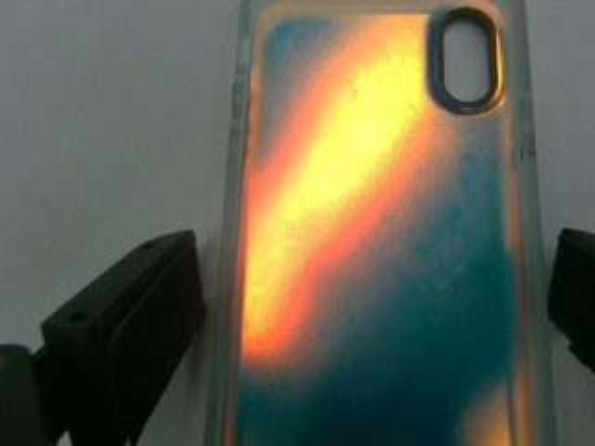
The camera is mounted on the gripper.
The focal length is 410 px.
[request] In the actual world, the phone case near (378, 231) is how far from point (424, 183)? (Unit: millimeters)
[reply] About 18 mm
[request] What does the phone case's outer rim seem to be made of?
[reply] It seems to be made of translucent plastic or soft rubber.
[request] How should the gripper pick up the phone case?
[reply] Grip it gently by its long side edges
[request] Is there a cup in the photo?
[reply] No, there isn't
